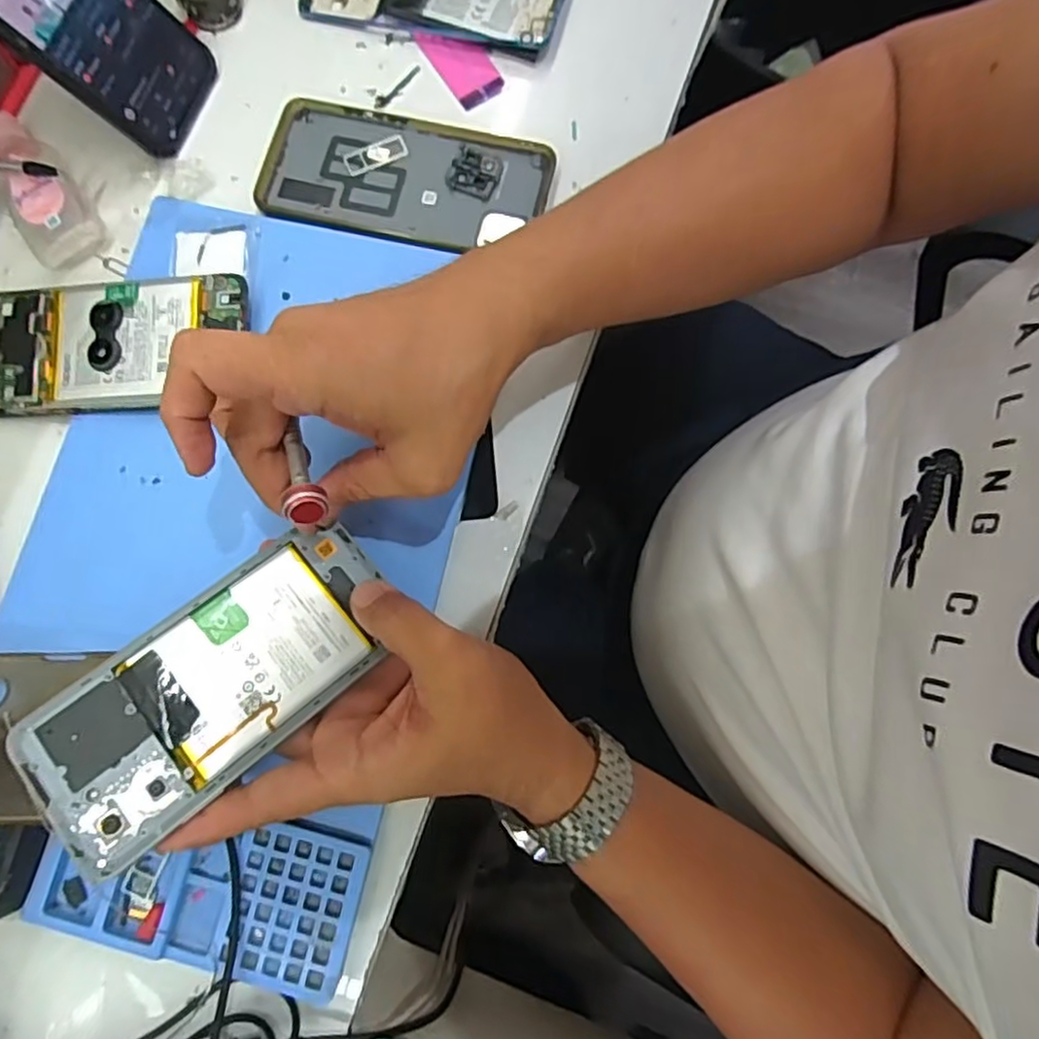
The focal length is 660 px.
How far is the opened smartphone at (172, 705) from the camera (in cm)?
28.8
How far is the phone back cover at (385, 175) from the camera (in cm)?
38.8
